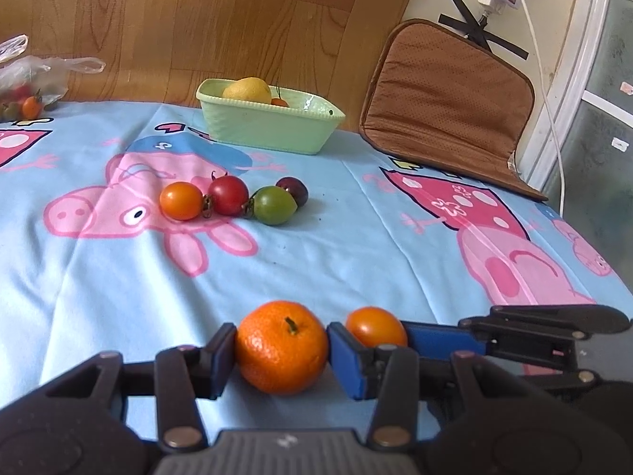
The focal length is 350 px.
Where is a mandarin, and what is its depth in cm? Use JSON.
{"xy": [282, 346], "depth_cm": 13.5}
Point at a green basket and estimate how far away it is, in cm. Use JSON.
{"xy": [264, 124], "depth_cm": 36.9}
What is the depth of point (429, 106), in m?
0.575
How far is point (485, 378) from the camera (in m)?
0.080
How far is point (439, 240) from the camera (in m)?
0.305
